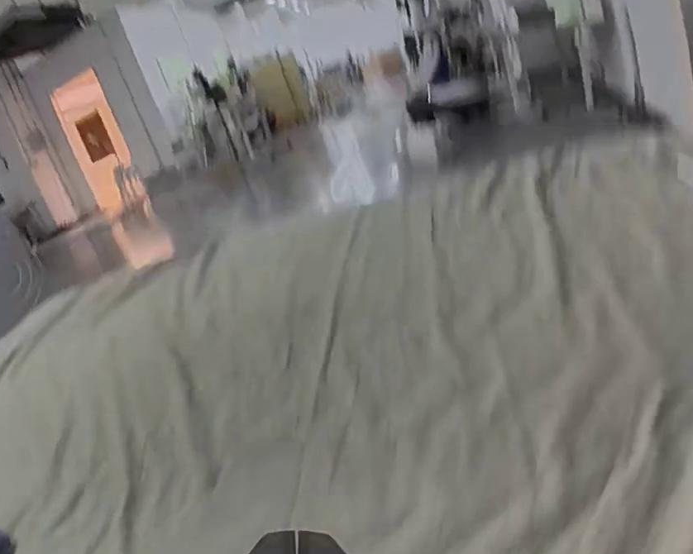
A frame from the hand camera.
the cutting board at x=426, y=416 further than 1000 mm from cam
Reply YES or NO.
I don't see any cutting board in this image.

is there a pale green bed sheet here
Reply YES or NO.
YES

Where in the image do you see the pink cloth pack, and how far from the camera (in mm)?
I can't tell, because I don't see any pink cloth pack.

